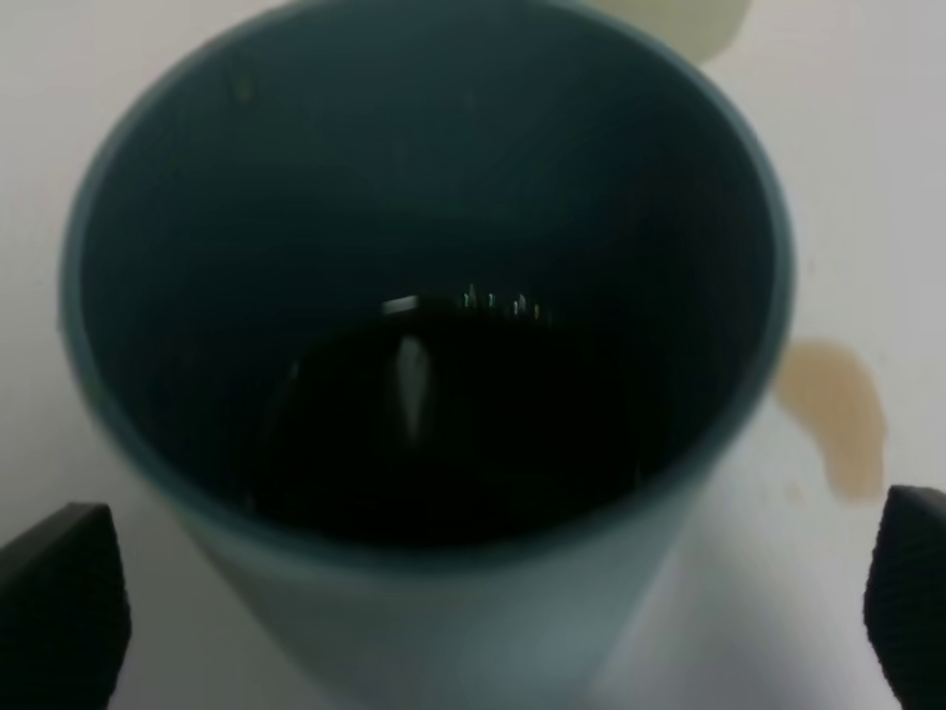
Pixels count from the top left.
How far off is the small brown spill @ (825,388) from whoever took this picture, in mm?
172
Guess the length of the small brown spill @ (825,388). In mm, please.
31
